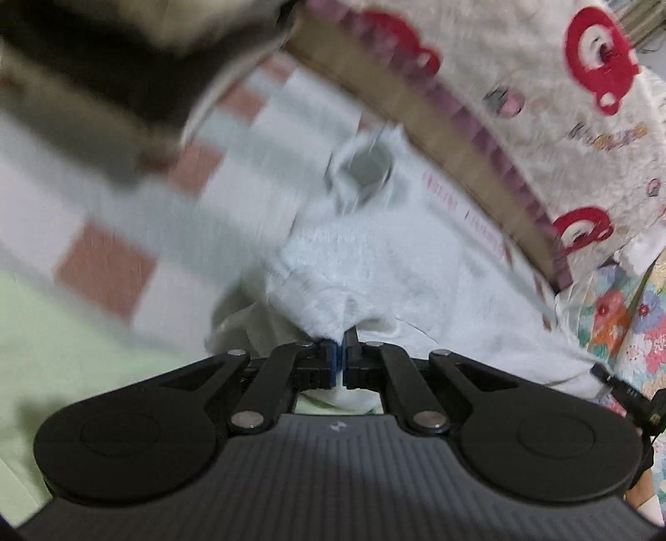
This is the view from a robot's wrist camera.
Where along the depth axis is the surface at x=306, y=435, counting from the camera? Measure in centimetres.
about 5.6 centimetres
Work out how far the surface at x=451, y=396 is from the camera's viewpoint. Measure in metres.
about 0.073 metres
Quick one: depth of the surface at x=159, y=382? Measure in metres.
about 0.069 metres
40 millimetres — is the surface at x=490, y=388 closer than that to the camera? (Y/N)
N
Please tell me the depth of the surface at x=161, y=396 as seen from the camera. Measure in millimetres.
about 62 millimetres
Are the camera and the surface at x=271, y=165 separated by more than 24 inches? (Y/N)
N
